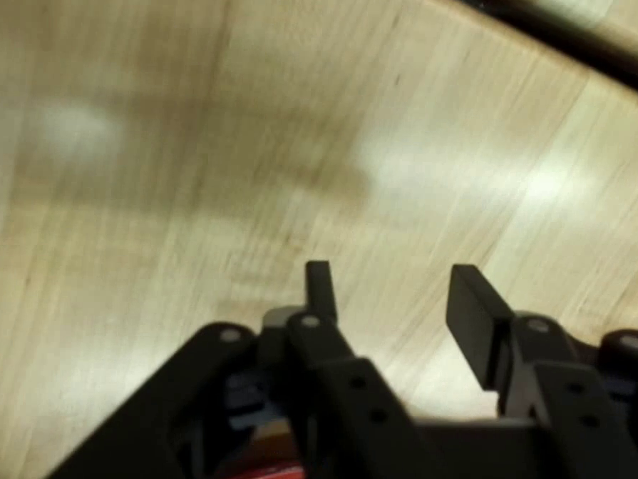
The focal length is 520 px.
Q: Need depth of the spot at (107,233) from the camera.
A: 182 mm
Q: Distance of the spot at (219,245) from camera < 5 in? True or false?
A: False
